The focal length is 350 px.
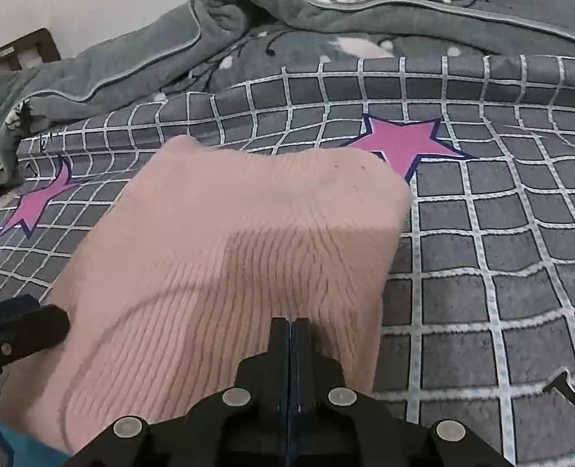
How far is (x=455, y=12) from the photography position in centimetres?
29.3

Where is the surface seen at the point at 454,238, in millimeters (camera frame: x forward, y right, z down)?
(205, 107, 3)

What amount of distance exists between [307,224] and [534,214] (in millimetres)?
165

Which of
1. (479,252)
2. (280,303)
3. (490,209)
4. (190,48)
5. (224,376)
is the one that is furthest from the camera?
(190,48)

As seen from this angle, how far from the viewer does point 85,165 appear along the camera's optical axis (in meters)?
0.45

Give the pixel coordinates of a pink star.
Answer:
(404, 142)

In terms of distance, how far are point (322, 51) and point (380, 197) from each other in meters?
0.25

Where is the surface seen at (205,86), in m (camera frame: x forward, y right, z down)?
(0.395, -0.101, -0.181)

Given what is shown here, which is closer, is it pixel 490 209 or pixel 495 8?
pixel 490 209

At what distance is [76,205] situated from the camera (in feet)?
1.17

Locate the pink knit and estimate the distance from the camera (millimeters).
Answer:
[230, 268], 154 millimeters

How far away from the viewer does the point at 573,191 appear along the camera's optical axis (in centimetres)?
19.9

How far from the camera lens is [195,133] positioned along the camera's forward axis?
0.40 metres

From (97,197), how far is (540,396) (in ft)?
1.41

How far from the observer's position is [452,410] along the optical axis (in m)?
0.12

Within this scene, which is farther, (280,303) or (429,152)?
(429,152)

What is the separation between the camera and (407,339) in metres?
0.16

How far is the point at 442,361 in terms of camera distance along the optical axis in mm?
144

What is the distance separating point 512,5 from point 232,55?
1.148 feet
